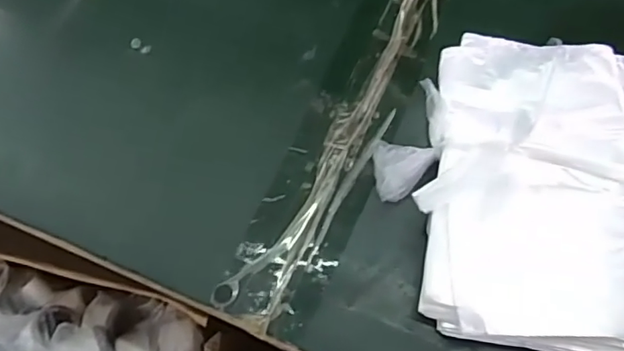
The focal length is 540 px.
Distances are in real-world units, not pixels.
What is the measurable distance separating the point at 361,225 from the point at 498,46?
0.177 meters

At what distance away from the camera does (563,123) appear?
37.2 cm

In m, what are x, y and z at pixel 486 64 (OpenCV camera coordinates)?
(0.137, -0.087, 0.398)

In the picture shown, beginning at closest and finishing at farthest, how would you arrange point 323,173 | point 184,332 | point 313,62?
1. point 323,173
2. point 313,62
3. point 184,332

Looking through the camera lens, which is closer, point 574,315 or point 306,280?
point 574,315

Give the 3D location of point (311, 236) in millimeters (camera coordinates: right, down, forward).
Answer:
(2, 45, 412)

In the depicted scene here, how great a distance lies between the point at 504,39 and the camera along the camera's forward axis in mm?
409

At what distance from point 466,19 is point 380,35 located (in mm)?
79

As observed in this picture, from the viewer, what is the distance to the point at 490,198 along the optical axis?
1.165ft

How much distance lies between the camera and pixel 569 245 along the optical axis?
0.347m

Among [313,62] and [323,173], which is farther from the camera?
[313,62]

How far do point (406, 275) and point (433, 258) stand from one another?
4.6 centimetres

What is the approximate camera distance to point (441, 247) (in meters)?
0.353

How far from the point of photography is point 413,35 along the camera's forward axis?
0.461 metres

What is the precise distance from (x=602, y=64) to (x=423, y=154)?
156 millimetres

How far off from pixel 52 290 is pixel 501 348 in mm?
696

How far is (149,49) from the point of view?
0.499m

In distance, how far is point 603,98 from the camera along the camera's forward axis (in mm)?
376

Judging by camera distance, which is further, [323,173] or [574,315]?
[323,173]

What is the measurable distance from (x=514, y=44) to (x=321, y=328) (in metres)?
0.262

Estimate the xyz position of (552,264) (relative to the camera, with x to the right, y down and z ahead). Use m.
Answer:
(0.161, 0.059, 0.345)

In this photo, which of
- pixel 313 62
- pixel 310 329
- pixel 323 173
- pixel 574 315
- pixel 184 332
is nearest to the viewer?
pixel 574 315

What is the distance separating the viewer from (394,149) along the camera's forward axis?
0.419 metres
